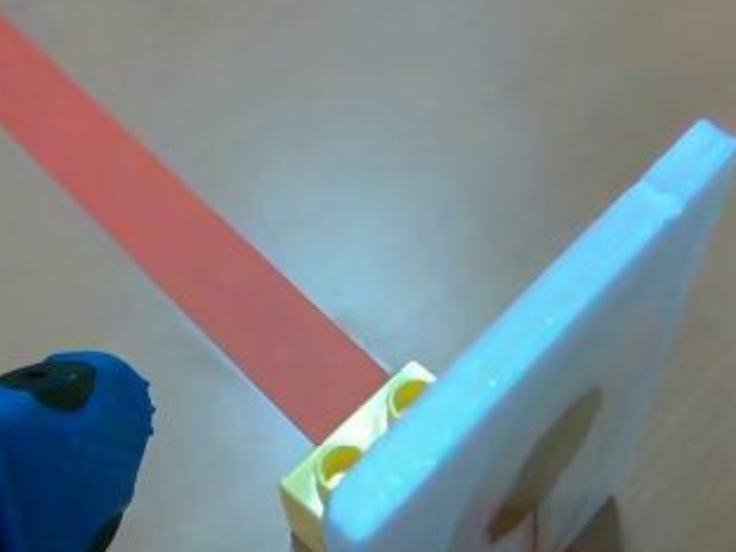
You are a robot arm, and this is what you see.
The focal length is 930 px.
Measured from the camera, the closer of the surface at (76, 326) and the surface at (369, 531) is the surface at (369, 531).
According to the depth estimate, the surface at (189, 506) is 16cm from the camera.
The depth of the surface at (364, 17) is 23cm.
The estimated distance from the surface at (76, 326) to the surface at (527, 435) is 11cm.
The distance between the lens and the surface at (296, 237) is 19cm.
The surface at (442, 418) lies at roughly 8cm from the camera.
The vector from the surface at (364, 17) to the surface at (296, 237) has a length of 7cm.
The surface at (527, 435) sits 9cm from the camera.
